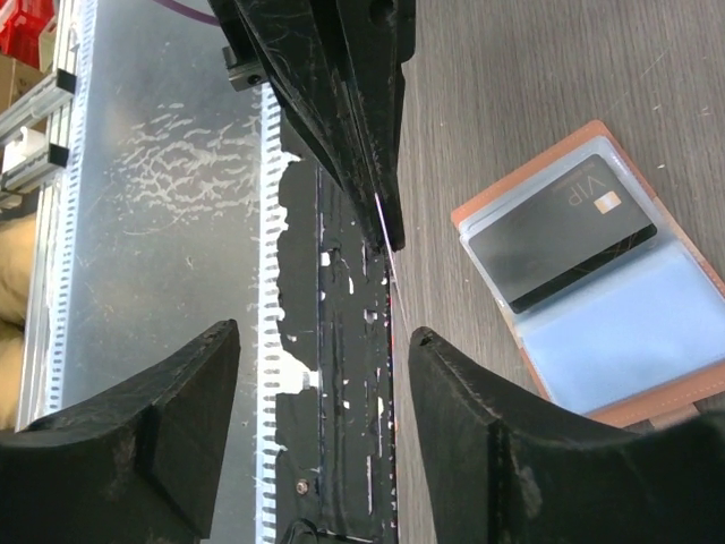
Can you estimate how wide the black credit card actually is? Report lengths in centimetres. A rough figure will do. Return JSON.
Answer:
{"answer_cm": 5}
